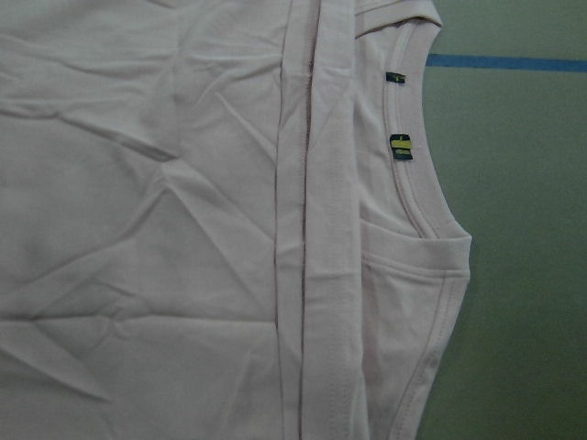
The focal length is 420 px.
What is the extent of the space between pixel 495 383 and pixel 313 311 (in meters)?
0.094

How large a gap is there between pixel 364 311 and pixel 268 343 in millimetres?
50

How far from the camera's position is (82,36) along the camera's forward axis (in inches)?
10.28

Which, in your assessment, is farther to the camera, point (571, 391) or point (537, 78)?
point (537, 78)

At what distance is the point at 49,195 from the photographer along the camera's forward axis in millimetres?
221

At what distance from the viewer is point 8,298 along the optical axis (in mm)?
200

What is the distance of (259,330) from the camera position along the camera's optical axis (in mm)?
205

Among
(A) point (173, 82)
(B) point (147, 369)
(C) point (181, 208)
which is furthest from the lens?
(A) point (173, 82)

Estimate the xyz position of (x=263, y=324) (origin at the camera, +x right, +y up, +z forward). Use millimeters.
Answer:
(-15, -51, 206)

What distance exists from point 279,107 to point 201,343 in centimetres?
14.0

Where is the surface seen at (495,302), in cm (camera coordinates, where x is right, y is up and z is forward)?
(10.4, -4.4, 21.9)

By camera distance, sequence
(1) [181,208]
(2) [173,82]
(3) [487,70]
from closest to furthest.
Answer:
(1) [181,208] → (2) [173,82] → (3) [487,70]

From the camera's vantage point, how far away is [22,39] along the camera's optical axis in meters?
0.257

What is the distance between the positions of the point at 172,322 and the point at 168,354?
15mm

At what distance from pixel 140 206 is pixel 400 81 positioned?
0.566ft

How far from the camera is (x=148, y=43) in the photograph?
263 mm

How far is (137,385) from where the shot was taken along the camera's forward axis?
19.1 centimetres

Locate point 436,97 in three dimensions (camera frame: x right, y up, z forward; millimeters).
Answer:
(89, 76, 266)

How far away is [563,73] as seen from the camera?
0.922 ft

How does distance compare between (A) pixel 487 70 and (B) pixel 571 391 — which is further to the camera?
(A) pixel 487 70

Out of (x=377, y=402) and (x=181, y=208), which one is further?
(x=181, y=208)

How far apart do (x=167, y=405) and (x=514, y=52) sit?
299mm

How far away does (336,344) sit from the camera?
8.04 inches
